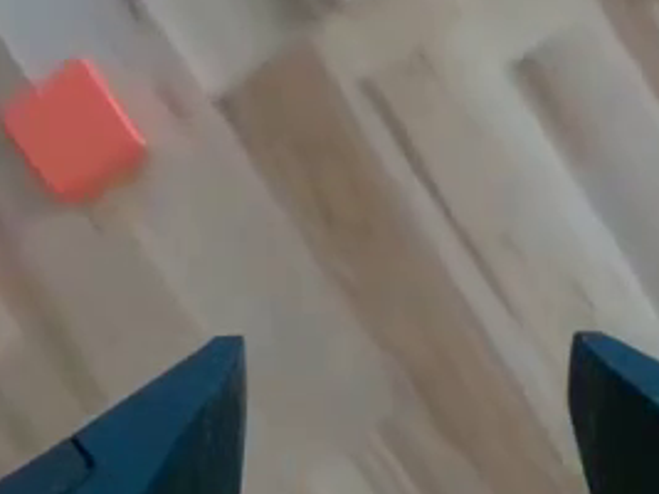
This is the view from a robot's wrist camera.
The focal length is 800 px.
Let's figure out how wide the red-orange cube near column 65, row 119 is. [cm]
~2.9 cm
